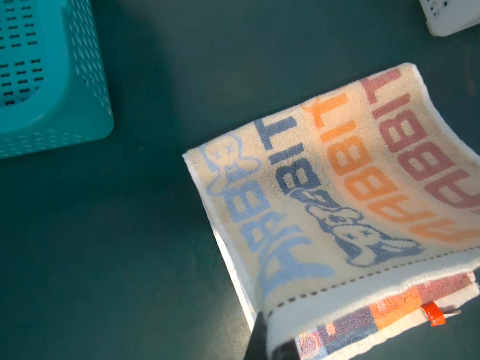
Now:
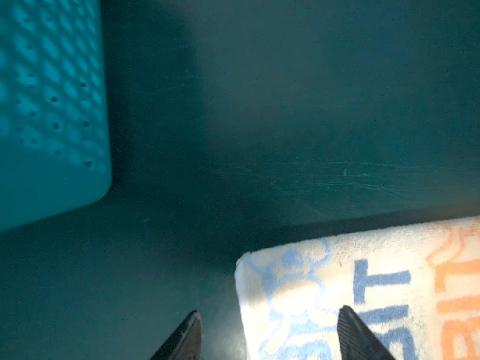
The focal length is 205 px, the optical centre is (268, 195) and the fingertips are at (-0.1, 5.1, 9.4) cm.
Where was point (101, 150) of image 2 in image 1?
[105, 98]
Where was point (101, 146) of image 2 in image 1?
[105, 95]
